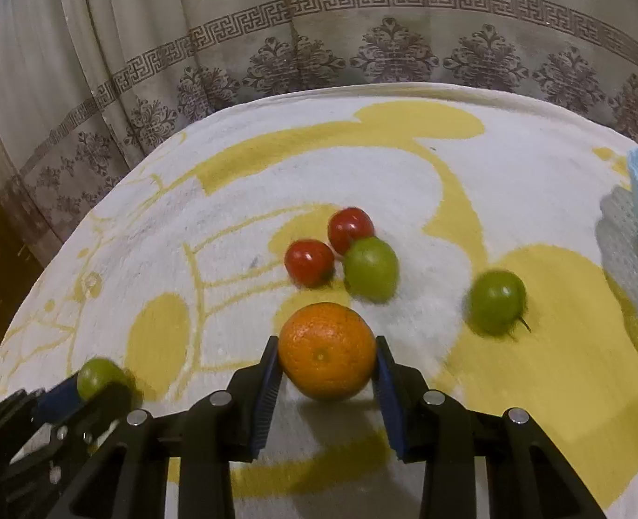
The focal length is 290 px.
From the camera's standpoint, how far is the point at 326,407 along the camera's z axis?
0.114m

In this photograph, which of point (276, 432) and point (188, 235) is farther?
point (188, 235)

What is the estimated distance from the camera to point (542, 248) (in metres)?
0.139

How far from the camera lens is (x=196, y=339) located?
0.151 meters

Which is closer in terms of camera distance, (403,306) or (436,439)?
(436,439)

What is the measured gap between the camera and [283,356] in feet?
0.342

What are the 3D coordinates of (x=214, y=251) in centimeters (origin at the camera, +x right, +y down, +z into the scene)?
(-7.5, -0.6, 19.6)

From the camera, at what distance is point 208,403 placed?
0.240ft

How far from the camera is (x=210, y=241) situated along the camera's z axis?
0.669ft

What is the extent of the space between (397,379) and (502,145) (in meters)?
0.250

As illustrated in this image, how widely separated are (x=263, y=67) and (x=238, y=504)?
573 mm

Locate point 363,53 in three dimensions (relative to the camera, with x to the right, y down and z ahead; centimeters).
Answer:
(6.8, -33.1, 36.8)

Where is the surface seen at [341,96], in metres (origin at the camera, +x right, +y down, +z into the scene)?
(0.031, -0.236, 0.366)

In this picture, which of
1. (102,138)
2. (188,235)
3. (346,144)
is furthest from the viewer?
(102,138)

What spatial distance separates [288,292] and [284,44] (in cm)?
45.4

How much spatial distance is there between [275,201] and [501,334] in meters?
0.181

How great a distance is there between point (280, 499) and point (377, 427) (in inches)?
2.10

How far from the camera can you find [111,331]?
165 millimetres

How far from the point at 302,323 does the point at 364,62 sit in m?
0.448

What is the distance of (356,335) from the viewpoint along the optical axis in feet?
0.328

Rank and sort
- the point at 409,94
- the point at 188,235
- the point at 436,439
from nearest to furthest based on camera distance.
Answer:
the point at 436,439 → the point at 188,235 → the point at 409,94

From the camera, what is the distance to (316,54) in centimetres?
37.9

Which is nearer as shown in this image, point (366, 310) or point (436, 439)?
point (436, 439)
